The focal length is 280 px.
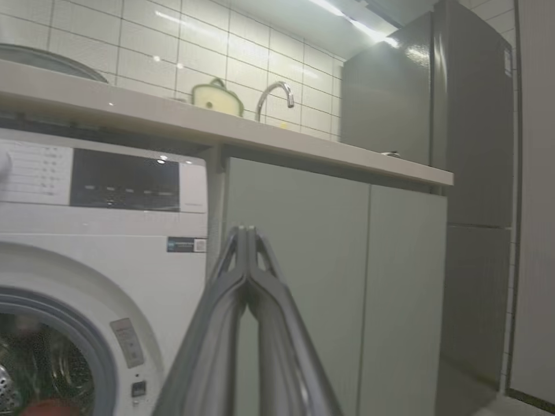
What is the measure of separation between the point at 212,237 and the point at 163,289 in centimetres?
12.0

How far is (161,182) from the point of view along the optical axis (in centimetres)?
44.6

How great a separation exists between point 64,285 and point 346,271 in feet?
1.923

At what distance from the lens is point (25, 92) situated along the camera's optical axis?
1.046 ft

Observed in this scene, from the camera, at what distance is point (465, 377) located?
1184mm

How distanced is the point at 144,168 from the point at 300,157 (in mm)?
341

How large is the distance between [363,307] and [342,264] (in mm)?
159

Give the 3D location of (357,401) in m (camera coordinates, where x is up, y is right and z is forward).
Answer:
(-0.529, 0.220, 0.760)

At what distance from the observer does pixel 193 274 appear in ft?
1.521

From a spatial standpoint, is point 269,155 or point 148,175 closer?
point 148,175

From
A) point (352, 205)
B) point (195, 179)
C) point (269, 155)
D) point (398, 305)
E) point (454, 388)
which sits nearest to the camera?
point (195, 179)

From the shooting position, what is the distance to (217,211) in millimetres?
508

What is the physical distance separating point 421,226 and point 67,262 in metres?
0.931

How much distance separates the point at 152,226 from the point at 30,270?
0.550 ft

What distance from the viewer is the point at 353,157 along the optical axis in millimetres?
755

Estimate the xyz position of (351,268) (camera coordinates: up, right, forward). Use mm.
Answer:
(-154, 185, 726)

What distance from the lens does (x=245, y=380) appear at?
0.515m

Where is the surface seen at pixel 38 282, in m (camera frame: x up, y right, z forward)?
(-0.101, -0.324, 0.349)

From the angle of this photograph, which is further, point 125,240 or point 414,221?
point 414,221

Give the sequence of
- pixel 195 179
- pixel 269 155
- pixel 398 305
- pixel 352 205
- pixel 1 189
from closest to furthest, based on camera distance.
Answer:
pixel 1 189 → pixel 195 179 → pixel 269 155 → pixel 352 205 → pixel 398 305

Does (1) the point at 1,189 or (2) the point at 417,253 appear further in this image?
(2) the point at 417,253

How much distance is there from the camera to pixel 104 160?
0.401 metres

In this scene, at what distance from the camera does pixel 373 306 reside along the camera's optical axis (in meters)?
0.788
